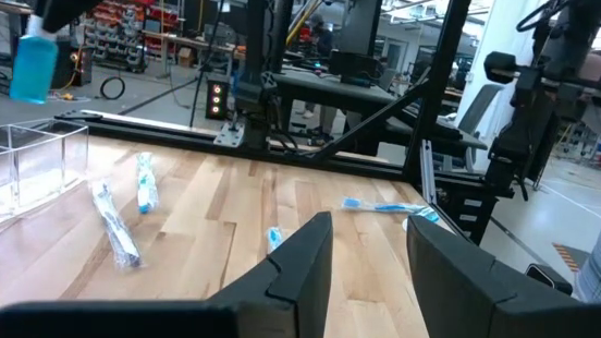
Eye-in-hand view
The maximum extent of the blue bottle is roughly 8.1 cm.
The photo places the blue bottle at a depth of 36.0 cm.
